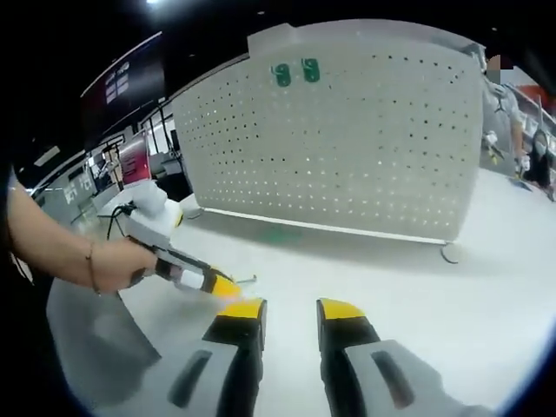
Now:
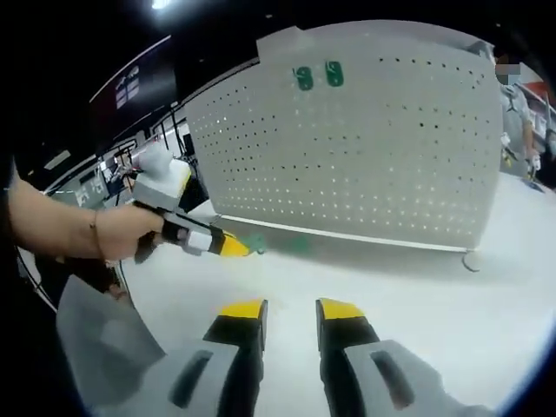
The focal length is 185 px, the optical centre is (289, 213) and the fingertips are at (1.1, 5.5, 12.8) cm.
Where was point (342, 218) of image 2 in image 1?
[322, 210]
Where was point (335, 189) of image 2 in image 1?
[316, 182]
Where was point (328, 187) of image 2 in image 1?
[309, 180]
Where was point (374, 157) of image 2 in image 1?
[352, 151]
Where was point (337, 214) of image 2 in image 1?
[317, 205]
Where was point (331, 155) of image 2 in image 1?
[310, 150]
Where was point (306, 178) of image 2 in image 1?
[286, 171]
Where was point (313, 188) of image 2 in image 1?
[293, 180]
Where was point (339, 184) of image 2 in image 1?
[319, 177]
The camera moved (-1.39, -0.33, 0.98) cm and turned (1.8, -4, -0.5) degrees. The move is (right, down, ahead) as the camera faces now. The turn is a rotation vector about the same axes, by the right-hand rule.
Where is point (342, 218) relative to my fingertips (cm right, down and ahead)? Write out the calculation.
Same point in image 1: (322, 210)
Lens distortion: small
With the camera's turn undone = (322, 210) rotated by (-1.8, 4, 0.5) degrees = (336, 216)
Disparity in x = 336 − 342 = -6 px, too small to triangulate
Estimated depth ≈ 35.7 cm
Right of the camera ≈ 10.6 cm
Down from the camera ≈ 1.0 cm
From the fingertips = (right, down, depth) − fingertips = (10.6, 1.0, 35.7) − (1.1, 5.5, 12.8) = (9.5, -4.5, 22.9) cm
Between the fingers? no
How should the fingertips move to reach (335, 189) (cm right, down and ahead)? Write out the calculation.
Same point in image 1: (316, 182)
Lens distortion: small
With the camera's turn undone = (316, 182) rotated by (-1.8, 4, 0.5) degrees = (329, 188)
Disparity in x = 329 − 335 = -6 px, too small to triangulate
Estimated depth ≈ 33.2 cm
Right of the camera ≈ 8.6 cm
Down from the camera ≈ -4.4 cm
From the fingertips = (right, down, depth) − fingertips = (8.6, -4.4, 33.2) − (1.1, 5.5, 12.8) = (7.5, -9.9, 20.4) cm
Between the fingers? no
